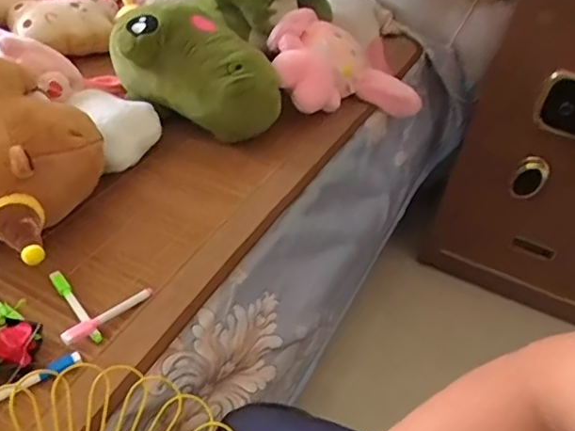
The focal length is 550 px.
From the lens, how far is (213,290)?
634 mm

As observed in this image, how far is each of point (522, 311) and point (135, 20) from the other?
42.64 inches

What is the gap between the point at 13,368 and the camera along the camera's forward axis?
52.1cm

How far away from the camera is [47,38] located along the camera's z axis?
100.8cm

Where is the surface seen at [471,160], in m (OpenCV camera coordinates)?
(0.384, -0.115, 1.182)

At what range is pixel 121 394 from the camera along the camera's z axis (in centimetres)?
52.5

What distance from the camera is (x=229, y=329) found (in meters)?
0.669

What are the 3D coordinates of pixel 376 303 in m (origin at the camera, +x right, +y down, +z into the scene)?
(0.214, 0.212, 1.337)

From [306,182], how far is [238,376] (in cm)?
30.3

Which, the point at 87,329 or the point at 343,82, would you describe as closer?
the point at 87,329

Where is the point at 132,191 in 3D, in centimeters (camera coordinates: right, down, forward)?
(-21.6, -3.3, 76.3)

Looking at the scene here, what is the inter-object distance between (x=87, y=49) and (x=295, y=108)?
42.9 centimetres

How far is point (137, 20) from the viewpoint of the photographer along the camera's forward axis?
83.0 cm

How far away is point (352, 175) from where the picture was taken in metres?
0.963

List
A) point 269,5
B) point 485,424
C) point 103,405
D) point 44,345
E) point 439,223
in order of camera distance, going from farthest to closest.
point 439,223, point 269,5, point 44,345, point 103,405, point 485,424

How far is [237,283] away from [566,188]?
89.6cm

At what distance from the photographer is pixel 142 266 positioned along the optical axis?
64.6cm

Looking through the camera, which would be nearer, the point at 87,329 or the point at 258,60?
the point at 87,329

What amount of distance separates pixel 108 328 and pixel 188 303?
3.55 inches

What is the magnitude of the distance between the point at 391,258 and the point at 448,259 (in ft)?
0.456

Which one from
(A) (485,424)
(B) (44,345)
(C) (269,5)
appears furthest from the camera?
(C) (269,5)

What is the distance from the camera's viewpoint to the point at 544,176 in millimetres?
1184

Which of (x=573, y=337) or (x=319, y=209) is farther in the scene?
(x=319, y=209)
